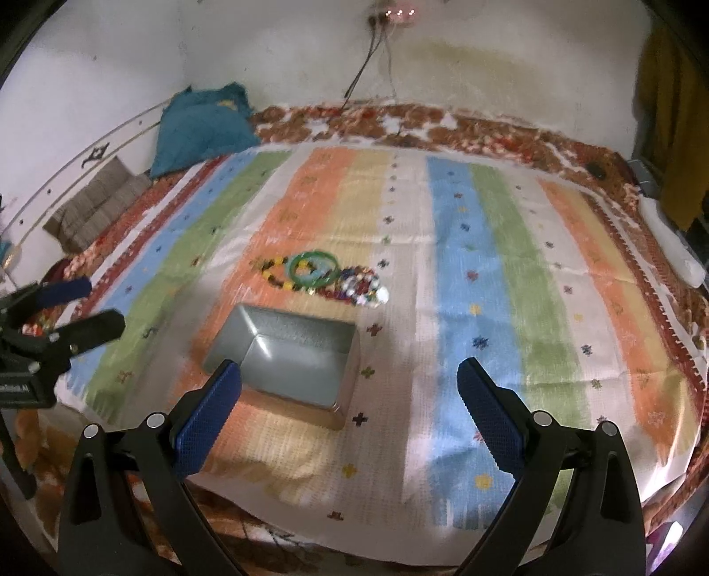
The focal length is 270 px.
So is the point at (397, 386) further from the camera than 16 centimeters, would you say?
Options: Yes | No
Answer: Yes
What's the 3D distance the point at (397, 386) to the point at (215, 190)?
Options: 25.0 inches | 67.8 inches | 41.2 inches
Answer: 25.0 inches
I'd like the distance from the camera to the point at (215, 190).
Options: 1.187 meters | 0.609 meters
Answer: 0.609 meters
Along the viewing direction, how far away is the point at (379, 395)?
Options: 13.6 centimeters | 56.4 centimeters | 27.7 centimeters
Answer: 27.7 centimeters
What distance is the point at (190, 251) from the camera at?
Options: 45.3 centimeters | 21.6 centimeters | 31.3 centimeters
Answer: 45.3 centimeters
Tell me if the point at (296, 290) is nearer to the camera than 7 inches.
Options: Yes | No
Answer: No
